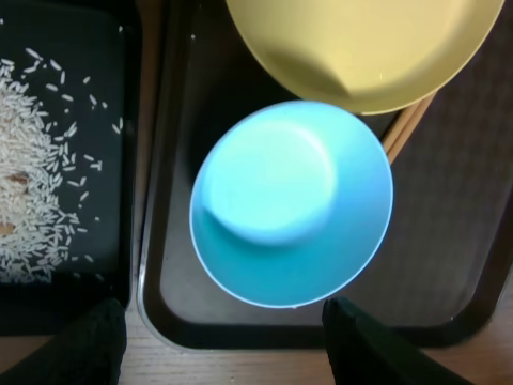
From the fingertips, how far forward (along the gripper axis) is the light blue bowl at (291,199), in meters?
Approximately 0.143 m.
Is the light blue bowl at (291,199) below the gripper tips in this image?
No.
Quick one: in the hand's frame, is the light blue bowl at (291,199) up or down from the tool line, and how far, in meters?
Down by 0.037 m.
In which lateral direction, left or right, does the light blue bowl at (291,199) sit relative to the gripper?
Right.
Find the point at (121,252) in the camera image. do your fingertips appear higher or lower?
Lower.
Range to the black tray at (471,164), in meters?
Approximately 0.265 m.
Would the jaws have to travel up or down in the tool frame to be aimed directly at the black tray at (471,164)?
Down.
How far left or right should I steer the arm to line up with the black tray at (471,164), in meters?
Right by 0.193 m.
